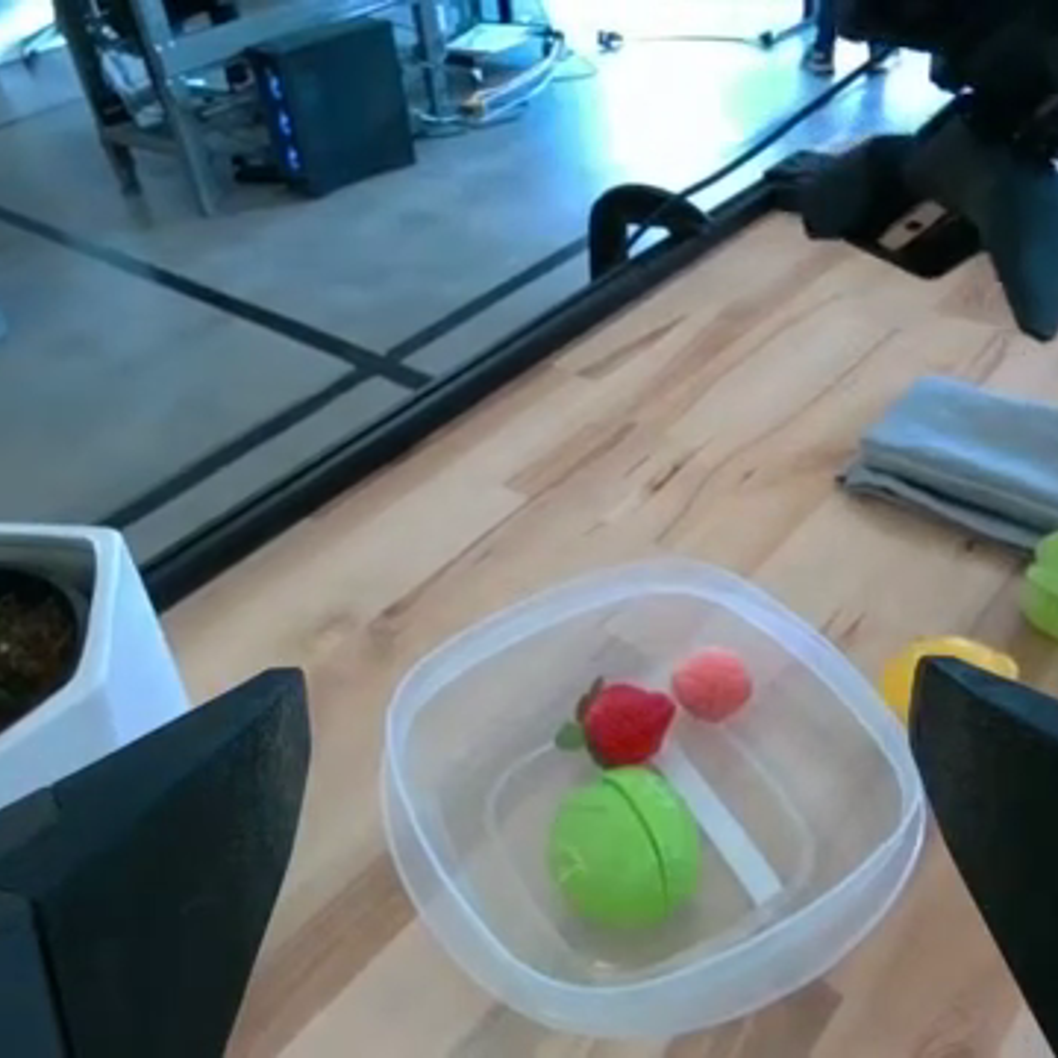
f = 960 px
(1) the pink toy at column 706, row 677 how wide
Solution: A grasp on the pink toy at column 706, row 677 requires a jaw opening of about 1.2 inches.
